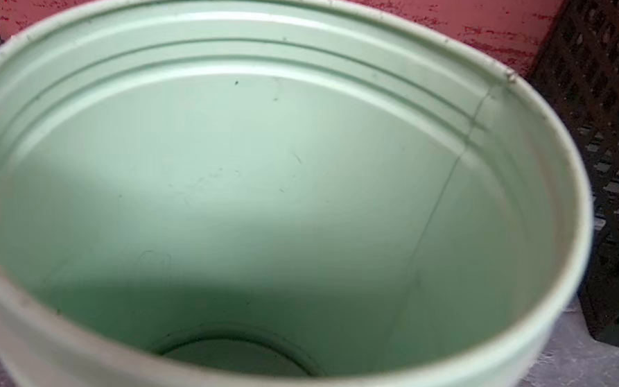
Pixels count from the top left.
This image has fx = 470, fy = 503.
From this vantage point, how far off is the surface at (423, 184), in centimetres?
12.4 cm

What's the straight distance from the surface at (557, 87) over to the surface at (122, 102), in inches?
14.4 in

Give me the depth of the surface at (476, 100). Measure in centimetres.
10.9 cm

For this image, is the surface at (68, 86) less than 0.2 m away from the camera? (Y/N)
Y

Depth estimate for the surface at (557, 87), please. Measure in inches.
15.3 in

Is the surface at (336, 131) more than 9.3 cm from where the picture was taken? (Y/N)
Y

